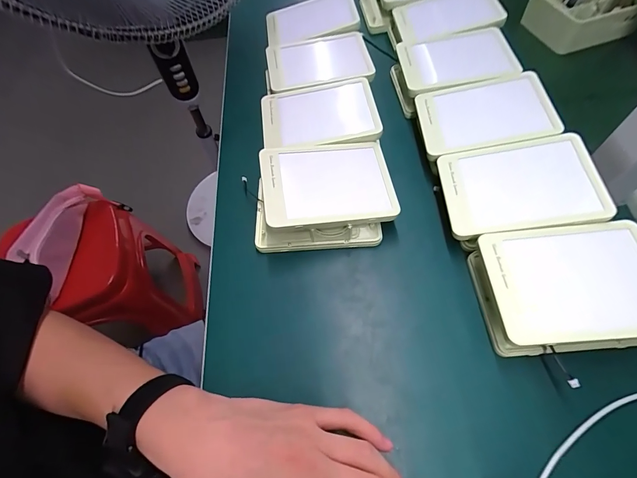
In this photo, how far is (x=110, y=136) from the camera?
40.56 inches

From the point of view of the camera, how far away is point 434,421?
0.893 ft

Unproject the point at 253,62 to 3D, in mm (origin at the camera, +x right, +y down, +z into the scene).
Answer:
(-106, -288, 539)

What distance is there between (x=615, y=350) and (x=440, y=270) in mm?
155

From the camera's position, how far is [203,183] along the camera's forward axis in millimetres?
1123

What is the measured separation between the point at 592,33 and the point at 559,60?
0.05m

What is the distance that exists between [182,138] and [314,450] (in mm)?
914

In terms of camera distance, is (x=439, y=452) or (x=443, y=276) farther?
(x=443, y=276)

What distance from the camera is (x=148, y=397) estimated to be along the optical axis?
0.864 ft

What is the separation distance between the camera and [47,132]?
1.09 m

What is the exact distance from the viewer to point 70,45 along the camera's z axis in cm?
53.9

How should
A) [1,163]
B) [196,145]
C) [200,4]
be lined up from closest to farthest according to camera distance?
[200,4]
[196,145]
[1,163]

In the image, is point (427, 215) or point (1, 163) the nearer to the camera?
point (427, 215)

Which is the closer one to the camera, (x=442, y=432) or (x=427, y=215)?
(x=442, y=432)

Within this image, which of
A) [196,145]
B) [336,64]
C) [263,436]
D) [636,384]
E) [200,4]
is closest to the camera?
[263,436]

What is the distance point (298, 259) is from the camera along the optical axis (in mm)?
359

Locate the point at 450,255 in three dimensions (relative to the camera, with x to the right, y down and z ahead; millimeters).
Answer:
(135, 16, 338)

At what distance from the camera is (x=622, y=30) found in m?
0.49

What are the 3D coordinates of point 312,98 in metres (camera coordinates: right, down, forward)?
(-0.008, -0.180, 0.423)

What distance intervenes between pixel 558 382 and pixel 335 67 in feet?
1.81

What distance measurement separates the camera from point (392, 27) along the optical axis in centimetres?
53.4

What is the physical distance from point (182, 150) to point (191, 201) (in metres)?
0.23

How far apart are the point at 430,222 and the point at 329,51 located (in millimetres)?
327
